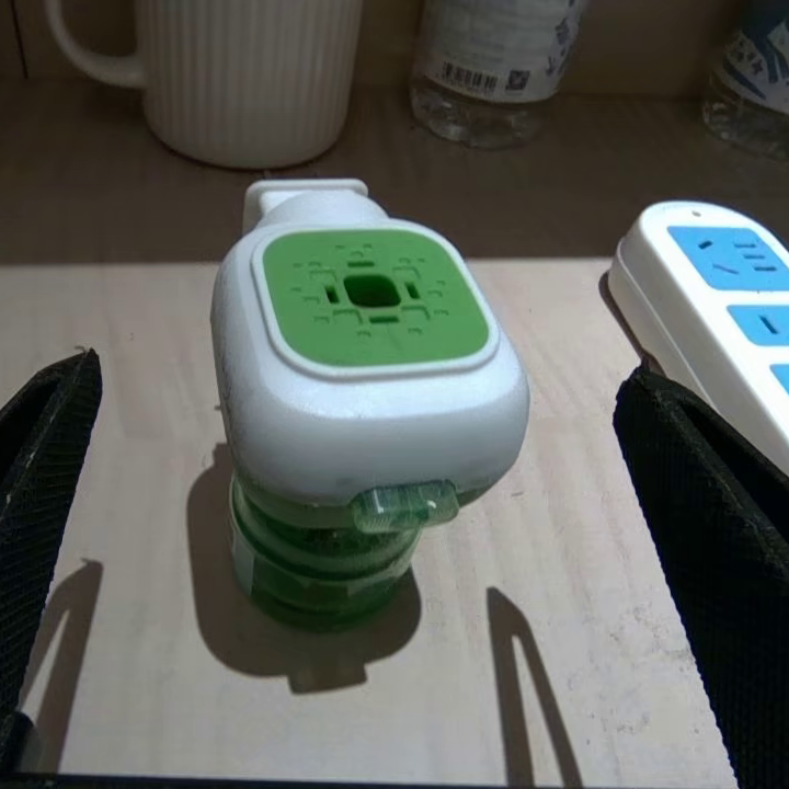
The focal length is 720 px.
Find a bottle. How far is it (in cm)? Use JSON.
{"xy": [493, 42], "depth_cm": 28.7}
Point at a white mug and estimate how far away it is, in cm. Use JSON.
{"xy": [240, 67], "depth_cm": 26.1}
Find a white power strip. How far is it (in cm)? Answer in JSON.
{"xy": [746, 335], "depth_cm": 20.3}
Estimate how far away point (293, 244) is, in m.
0.124
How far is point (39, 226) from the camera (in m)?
0.251
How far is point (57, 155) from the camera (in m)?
0.283
